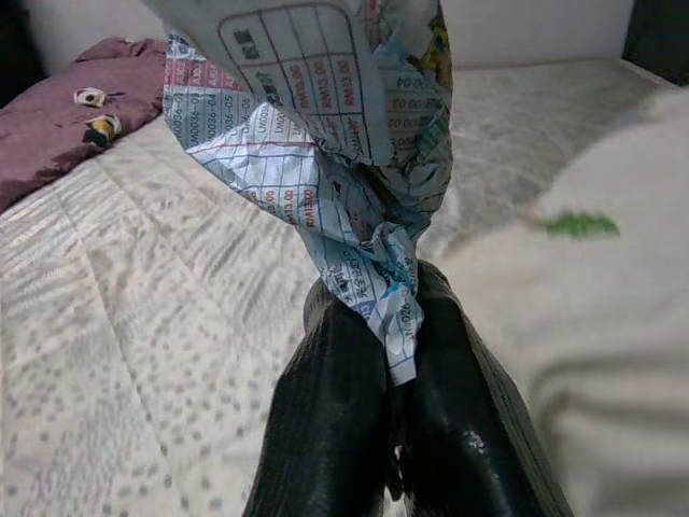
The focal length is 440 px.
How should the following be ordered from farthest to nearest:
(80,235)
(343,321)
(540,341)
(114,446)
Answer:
(80,235) > (114,446) > (540,341) > (343,321)

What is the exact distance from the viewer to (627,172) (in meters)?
0.303

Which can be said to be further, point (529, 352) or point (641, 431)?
point (529, 352)

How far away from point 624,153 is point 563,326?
0.620ft

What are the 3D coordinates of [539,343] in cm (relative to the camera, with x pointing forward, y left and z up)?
(22.4, -10.0, -4.5)

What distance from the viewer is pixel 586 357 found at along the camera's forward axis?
0.692 ft

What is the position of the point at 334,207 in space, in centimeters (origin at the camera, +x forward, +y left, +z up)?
(7.0, 0.2, 0.8)

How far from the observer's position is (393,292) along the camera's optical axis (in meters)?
0.067

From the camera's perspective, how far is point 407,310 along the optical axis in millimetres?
65

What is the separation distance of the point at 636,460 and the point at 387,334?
0.193 meters

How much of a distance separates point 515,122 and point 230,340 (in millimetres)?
711

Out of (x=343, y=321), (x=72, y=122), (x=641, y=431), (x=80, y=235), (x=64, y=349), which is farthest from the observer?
(x=72, y=122)

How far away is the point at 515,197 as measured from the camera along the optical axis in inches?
24.03

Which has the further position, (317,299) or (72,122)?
(72,122)

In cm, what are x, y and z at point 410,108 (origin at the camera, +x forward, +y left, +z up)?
(6.9, -1.0, 2.3)

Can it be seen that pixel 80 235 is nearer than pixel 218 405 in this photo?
No

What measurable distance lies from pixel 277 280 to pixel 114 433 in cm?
21.0

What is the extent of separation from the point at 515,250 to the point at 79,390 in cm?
36.9

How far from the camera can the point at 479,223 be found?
0.563m

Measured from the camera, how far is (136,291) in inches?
19.58

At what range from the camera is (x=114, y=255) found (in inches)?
22.48

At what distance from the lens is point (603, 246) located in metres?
0.244

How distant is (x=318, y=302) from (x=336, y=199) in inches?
0.68
